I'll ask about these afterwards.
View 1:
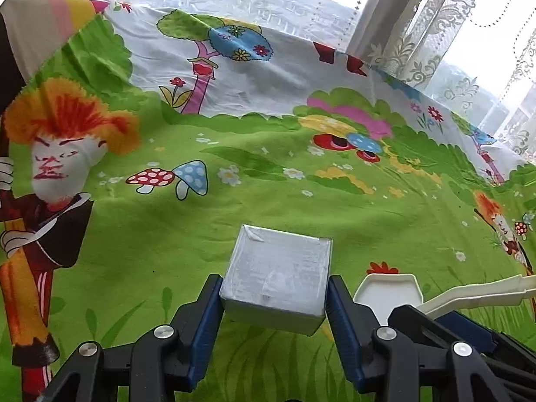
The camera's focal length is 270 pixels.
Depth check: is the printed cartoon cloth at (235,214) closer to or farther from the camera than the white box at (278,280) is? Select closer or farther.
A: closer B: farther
B
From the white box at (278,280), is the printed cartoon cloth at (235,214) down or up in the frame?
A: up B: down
A
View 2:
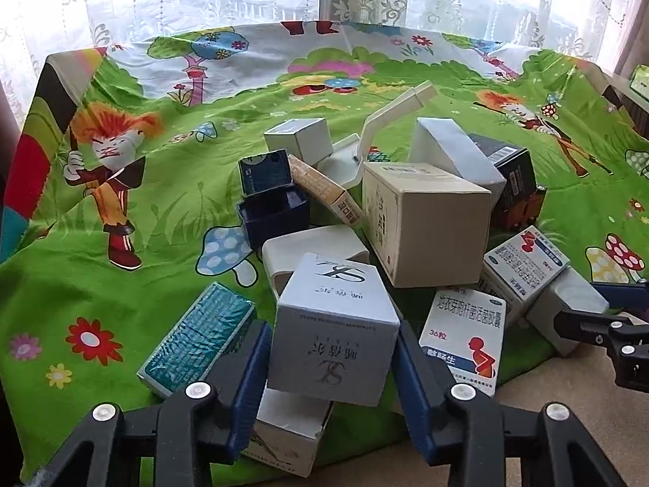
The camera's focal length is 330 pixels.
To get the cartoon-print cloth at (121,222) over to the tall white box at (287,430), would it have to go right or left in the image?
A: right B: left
A
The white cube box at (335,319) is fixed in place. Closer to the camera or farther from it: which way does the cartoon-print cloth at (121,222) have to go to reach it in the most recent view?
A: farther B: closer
B
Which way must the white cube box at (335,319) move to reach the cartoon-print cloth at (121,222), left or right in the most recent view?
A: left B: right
A
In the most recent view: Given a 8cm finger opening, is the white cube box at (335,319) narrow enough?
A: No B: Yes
B
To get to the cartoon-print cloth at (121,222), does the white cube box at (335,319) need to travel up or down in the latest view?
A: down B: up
B
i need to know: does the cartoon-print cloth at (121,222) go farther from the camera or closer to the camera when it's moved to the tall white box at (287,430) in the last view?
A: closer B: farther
A
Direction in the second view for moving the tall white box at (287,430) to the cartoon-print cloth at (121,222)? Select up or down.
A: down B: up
B
